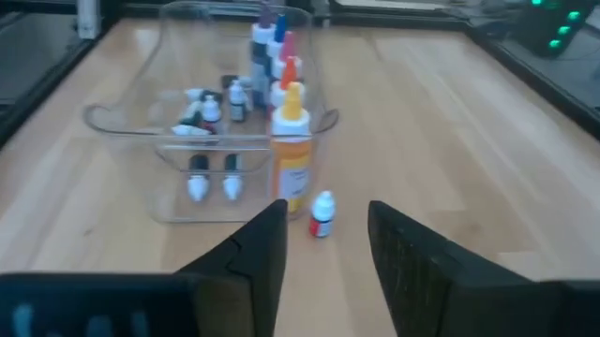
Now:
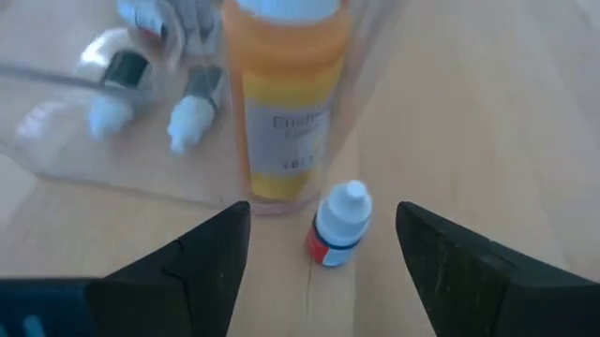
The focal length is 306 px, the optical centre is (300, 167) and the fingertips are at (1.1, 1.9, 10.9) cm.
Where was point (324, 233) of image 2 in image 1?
[317, 216]
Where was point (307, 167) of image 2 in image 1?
[304, 193]
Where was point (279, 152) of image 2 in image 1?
[294, 185]
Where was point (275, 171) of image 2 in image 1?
[291, 197]
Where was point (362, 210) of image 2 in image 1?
[331, 200]
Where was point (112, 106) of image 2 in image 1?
[199, 181]
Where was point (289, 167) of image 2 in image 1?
[296, 193]
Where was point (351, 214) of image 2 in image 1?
[328, 203]
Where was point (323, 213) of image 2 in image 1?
[315, 206]
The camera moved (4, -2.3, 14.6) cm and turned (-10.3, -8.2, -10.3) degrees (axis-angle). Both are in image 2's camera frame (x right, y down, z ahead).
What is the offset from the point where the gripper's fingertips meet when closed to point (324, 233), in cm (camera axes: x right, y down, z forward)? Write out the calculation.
Same point in image 1: (317, 216)
Lens distortion: small
With the camera's turn undone = (317, 216) rotated by (10.3, 8.2, 10.3) degrees = (357, 167)
Disparity in y = 167 - 233 = -66 px
Pixels from centre = 167 - 167 = 0 px
Depth = (focal length * move down - pixels from centre * move ahead) / disparity = (306 * (-2.3) - 0 * 14.6) / (-66) = (-703.8 - 0) / (-66) = -703.8 / (-66) = 10.7 cm
Right of the camera = (x - centre x) * depth / focal length = (324 - 300) * 10.7 / 306 = 0.8 cm
Down from the camera = (y - centre y) * depth / focal length = (233 - 167) * 10.7 / 306 = 2.3 cm
Offset = (right, down, depth) - fingertips = (0.8, 2.3, 10.7) - (1.1, 1.9, 10.9) = (-0.3, 0.4, -0.2) cm
Would the fingertips close on that exact spot? yes
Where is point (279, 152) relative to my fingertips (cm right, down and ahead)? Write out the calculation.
Same point in image 1: (294, 185)
Lens distortion: small
With the camera's turn undone = (294, 185) rotated by (10.3, 8.2, 10.3) degrees = (340, 133)
Disparity in x = 340 - 279 = 61 px
Pixels from centre = 340 - 300 = 40 px
Depth = (focal length * move right - pixels from centre * move ahead) / disparity = (306 * 4 - 40 * 14.6) / 61 = (1224 - 584) / 61 = 640 / 61 = 10.5 cm
Right of the camera = (x - centre x) * depth / focal length = (279 - 300) * 10.5 / 306 = -0.7 cm
Down from the camera = (y - centre y) * depth / focal length = (152 - 167) * 10.5 / 306 = -0.5 cm
Offset = (right, down, depth) - fingertips = (-0.7, -0.5, 10.5) - (1.1, 1.9, 10.9) = (-1.8, -2.4, -0.4) cm
Would the fingertips close on that exact spot? no
